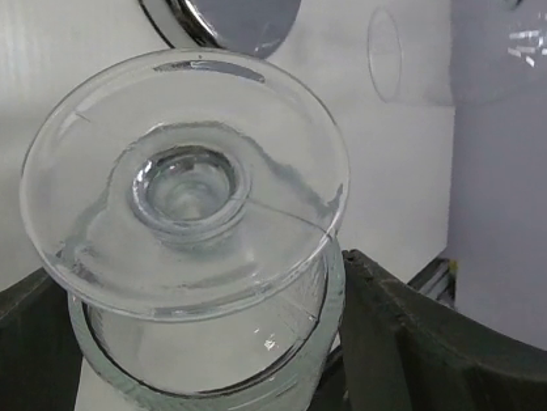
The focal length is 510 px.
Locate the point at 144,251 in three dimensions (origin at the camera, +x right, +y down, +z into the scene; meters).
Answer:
(-0.024, 0.009, 0.094)

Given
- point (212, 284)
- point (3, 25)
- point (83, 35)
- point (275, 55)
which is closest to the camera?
point (212, 284)

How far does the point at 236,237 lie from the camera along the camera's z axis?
97 millimetres

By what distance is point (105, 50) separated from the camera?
226 millimetres

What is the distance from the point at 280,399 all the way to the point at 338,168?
5.6 centimetres

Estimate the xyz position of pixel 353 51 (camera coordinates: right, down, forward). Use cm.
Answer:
(7.0, -13.5, 45.0)

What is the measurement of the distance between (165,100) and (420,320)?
0.067 m

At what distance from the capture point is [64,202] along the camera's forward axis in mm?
95

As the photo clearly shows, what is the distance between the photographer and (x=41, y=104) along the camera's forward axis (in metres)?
0.201

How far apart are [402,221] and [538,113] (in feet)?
0.992

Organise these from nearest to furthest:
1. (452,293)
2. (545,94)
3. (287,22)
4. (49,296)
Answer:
1. (49,296)
2. (287,22)
3. (545,94)
4. (452,293)

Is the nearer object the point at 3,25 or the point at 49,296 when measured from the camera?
the point at 49,296

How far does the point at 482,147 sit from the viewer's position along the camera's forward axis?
79.4 cm

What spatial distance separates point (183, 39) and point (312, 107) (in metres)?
0.171

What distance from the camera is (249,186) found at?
0.101 metres

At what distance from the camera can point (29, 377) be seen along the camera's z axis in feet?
0.335

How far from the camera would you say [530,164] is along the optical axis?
0.764m

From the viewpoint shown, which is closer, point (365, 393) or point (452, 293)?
point (365, 393)

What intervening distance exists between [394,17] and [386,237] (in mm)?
293

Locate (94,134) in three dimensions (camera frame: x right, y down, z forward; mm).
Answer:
(-36, -15, 102)

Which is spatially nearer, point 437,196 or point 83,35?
point 83,35

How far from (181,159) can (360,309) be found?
0.164 ft

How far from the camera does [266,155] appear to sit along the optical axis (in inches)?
4.09
